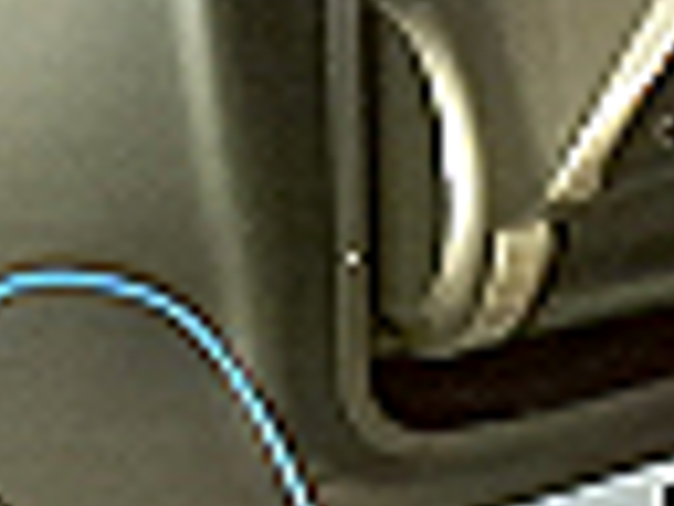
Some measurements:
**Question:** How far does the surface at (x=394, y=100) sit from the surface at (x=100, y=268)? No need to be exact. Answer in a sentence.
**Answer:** As the crow flies, the surface at (x=100, y=268) to the surface at (x=394, y=100) is 107 mm.

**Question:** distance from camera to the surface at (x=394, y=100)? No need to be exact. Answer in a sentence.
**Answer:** From the lens, the surface at (x=394, y=100) is about 282 mm away.

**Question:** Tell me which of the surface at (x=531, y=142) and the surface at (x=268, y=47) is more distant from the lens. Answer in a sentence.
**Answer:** In this photo, of the surface at (x=531, y=142) and the surface at (x=268, y=47), the more distant one is the surface at (x=268, y=47).

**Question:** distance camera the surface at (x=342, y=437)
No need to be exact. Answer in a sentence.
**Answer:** Looking through the camera, the surface at (x=342, y=437) is about 341 mm away.

